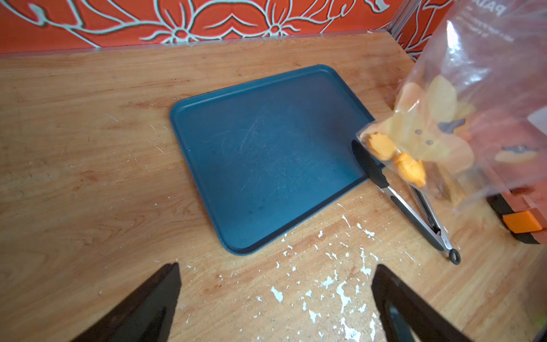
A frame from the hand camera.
Q1. Estimate the straight-line distance from the gripper tips to the blue tray at (266, 133).
A1. About 11.1in.

